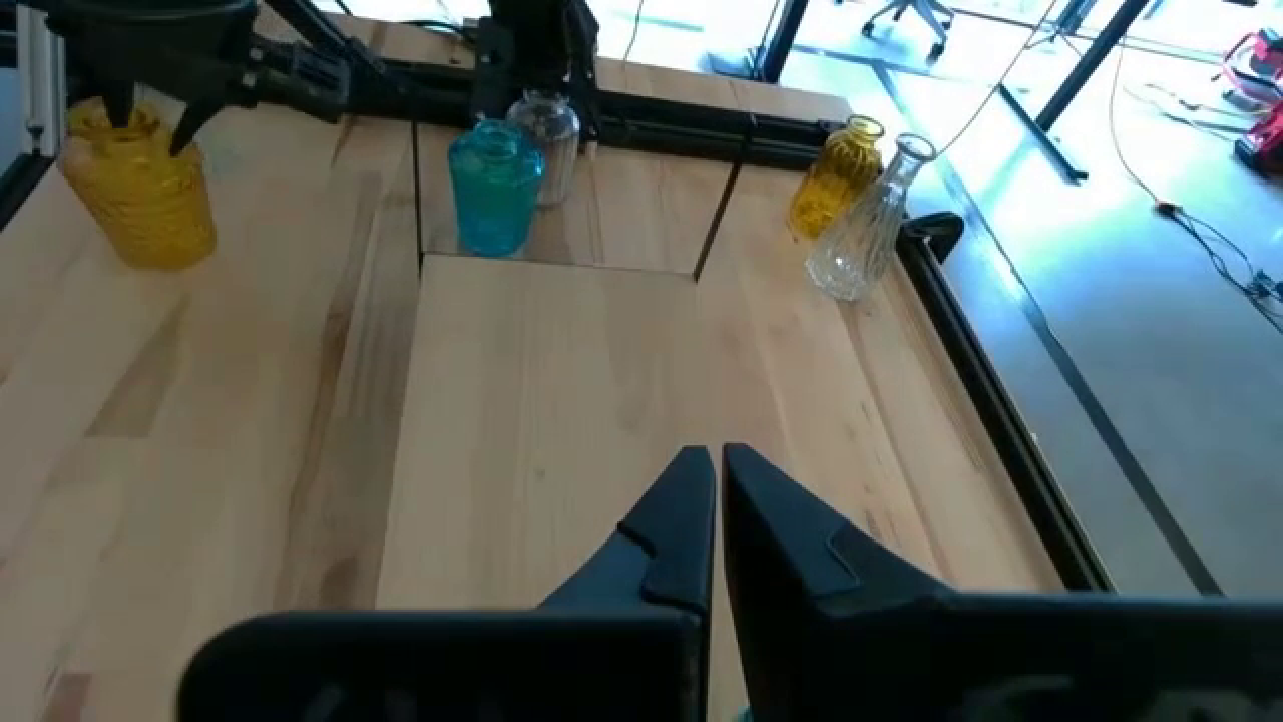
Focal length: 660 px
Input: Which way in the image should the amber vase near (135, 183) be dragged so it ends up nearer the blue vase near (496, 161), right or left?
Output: right
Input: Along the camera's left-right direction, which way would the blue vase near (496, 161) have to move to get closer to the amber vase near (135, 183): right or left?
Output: left
